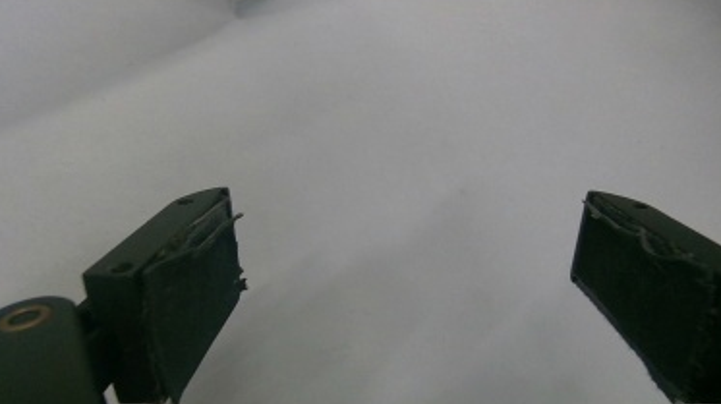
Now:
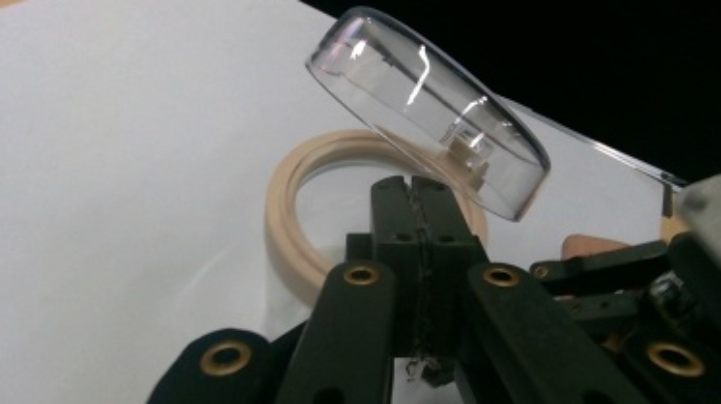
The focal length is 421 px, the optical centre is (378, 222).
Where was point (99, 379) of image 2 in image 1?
out of view
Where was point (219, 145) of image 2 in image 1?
out of view
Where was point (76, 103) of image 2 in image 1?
out of view
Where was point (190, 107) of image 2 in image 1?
out of view
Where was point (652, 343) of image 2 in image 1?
on the gripper
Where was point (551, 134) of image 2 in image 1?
out of view
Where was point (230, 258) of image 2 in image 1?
out of view
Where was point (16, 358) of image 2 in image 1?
out of view
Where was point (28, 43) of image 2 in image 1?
out of view
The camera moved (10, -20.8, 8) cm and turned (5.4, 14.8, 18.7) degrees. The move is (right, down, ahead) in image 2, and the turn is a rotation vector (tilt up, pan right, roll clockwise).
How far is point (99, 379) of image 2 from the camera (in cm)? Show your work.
In image 1: out of view, so can't triangulate
Depth by eye ≈ 18.0 cm
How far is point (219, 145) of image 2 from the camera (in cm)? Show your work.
In image 1: out of view, so can't triangulate
Depth by eye ≈ 27.3 cm
